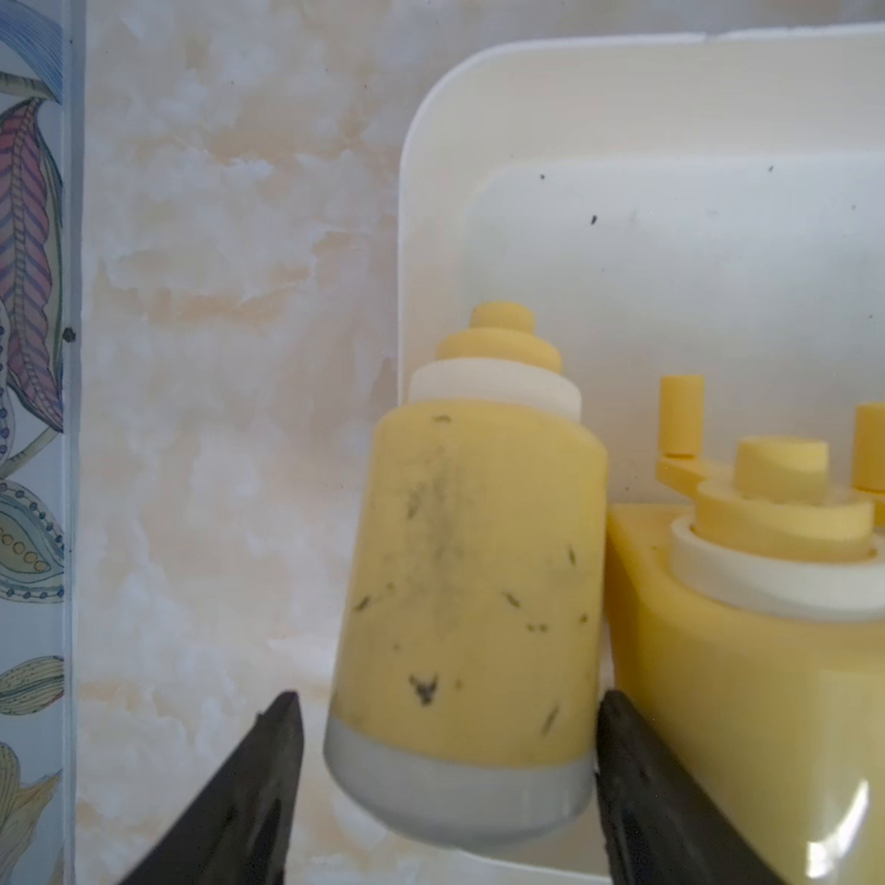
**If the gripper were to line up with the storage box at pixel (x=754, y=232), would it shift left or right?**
right

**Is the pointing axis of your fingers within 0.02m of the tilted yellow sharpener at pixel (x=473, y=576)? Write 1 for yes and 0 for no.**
0

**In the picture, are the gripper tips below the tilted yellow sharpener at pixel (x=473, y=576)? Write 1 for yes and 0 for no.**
1

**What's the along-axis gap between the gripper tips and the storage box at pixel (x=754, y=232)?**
8.9cm

